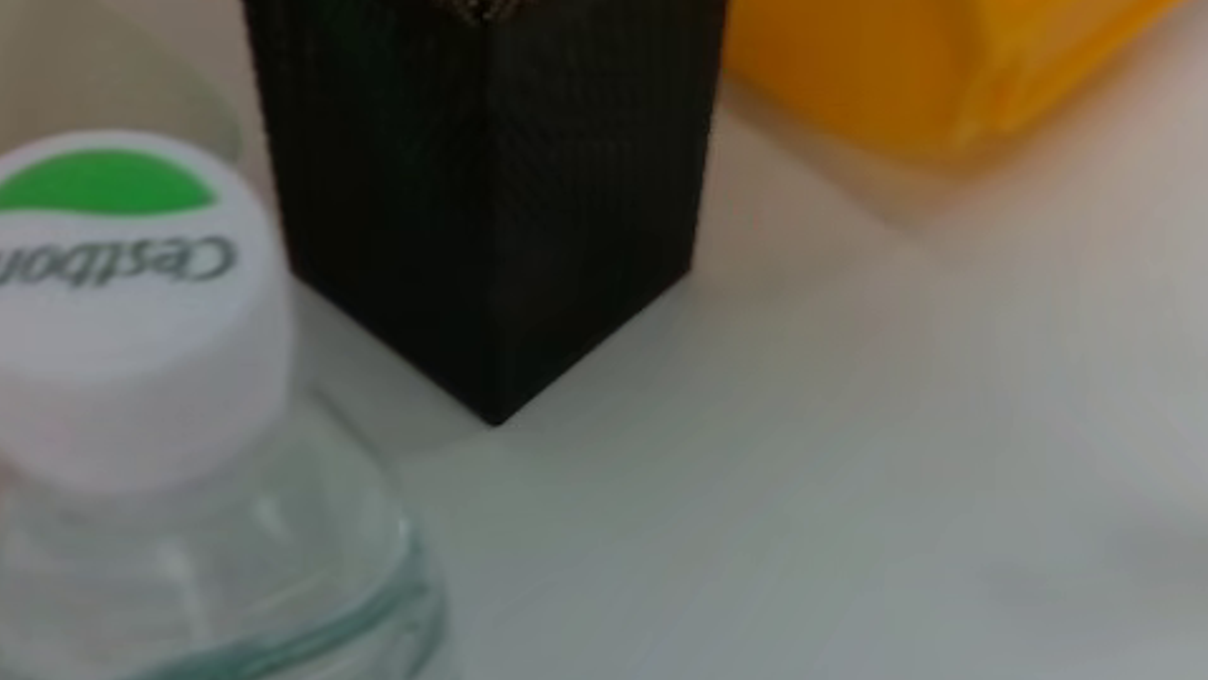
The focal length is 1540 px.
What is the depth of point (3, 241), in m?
0.140
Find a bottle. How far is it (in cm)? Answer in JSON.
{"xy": [193, 663], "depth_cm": 16.9}
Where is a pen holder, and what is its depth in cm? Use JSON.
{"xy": [483, 132], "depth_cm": 27.8}
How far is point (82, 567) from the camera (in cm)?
16.0
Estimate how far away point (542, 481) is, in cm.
34.0
